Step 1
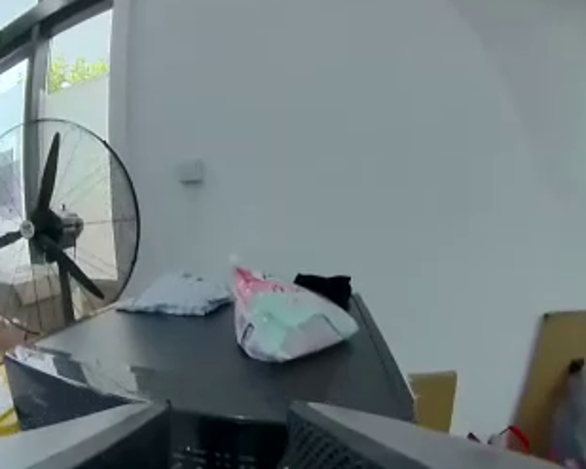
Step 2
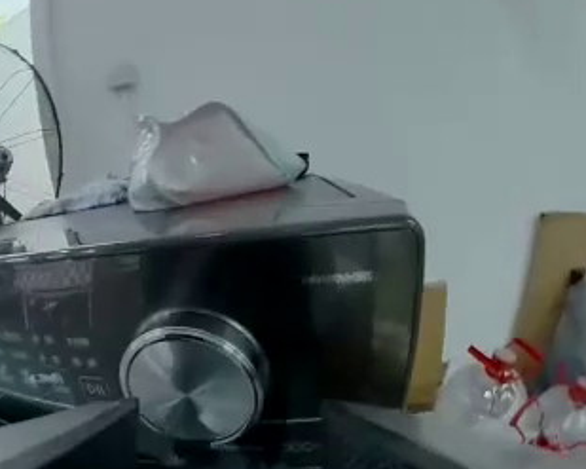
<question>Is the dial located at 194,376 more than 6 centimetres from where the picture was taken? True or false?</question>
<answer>True.</answer>
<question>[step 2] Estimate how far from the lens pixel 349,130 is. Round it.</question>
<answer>About 85 centimetres.</answer>
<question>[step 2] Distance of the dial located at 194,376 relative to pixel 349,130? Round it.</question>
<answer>About 87 centimetres.</answer>
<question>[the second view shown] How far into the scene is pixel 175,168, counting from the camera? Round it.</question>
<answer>About 19 centimetres.</answer>
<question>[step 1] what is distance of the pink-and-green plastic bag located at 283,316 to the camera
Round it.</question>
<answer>About 36 centimetres.</answer>
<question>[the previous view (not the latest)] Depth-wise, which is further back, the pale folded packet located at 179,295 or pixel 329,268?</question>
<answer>Pixel 329,268.</answer>
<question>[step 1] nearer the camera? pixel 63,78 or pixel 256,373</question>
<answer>Pixel 256,373.</answer>
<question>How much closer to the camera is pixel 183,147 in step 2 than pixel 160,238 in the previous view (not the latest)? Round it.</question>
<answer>88 centimetres.</answer>
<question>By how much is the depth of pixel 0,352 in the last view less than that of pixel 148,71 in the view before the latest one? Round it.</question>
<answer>93 centimetres.</answer>
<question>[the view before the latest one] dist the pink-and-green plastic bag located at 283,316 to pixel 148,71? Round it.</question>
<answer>About 119 centimetres.</answer>
